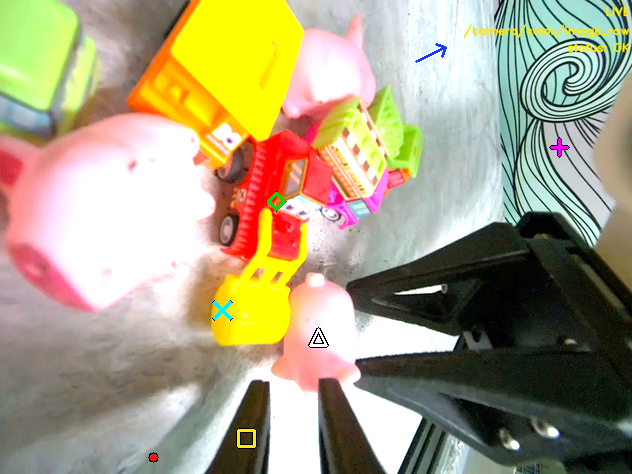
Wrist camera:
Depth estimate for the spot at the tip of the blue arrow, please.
approximately 10.9 inches
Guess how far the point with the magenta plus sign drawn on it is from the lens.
approximately 19.9 inches
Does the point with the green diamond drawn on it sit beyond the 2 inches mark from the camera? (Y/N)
Y
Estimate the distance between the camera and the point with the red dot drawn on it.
approximately 3.1 inches
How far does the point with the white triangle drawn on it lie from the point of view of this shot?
approximately 4.0 inches
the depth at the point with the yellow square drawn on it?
approximately 2.5 inches
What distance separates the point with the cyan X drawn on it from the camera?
approximately 3.3 inches
